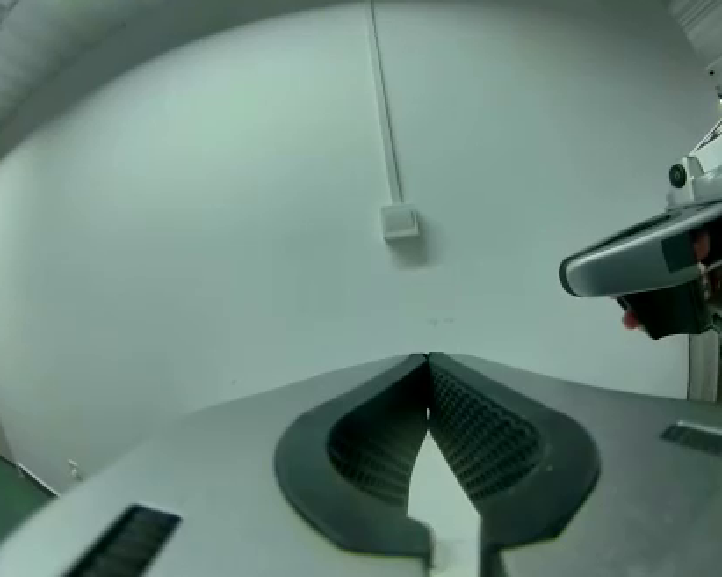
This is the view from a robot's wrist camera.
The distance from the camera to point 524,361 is 64.0cm.
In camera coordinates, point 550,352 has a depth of 62.8cm.
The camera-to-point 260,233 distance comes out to 72.0cm.
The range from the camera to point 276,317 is 72.9cm.
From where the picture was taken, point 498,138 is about 60.0cm away.
